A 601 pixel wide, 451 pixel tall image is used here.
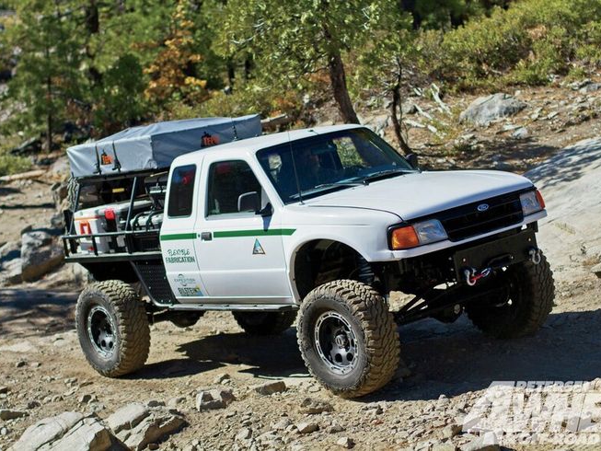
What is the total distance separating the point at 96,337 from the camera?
953cm

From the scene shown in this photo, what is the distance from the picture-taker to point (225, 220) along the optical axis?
26.1ft

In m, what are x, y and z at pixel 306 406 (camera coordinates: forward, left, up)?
(6.95, -0.04, -1.32)

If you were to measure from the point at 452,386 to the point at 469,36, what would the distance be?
556 inches

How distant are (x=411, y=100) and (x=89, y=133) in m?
12.9

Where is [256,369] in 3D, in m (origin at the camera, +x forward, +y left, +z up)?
(8.84, 0.41, -1.34)

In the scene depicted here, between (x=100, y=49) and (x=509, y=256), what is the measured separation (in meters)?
23.8

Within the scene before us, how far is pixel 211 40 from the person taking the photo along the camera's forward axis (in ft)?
86.4

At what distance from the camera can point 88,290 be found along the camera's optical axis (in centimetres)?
937

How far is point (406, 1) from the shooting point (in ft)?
94.0

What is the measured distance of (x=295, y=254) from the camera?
7430mm

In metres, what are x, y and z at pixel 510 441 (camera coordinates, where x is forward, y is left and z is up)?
(5.65, -1.25, -1.29)

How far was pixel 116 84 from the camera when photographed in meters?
25.2

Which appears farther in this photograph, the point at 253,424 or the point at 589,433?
the point at 253,424

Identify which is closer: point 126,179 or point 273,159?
point 273,159

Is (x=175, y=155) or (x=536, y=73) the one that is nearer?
(x=175, y=155)

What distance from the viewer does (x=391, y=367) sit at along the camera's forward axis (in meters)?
6.82

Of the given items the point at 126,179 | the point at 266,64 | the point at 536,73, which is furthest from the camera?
the point at 536,73

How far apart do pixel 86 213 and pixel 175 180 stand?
5.25 ft

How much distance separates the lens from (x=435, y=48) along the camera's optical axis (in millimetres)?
19815

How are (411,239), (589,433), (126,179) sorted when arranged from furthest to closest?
(126,179), (411,239), (589,433)

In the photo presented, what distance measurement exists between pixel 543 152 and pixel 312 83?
4008 mm

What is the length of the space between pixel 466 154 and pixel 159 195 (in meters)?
8.37
